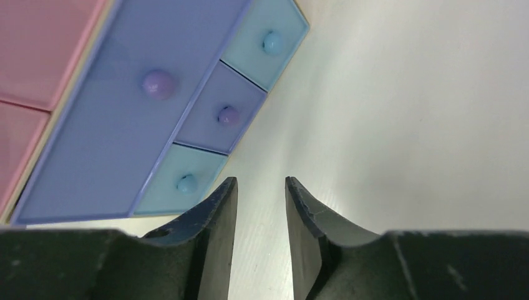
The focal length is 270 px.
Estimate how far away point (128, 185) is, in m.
0.20
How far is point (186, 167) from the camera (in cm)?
24.1
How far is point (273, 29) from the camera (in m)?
0.23
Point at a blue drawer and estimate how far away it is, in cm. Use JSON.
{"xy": [168, 37], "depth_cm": 16.4}
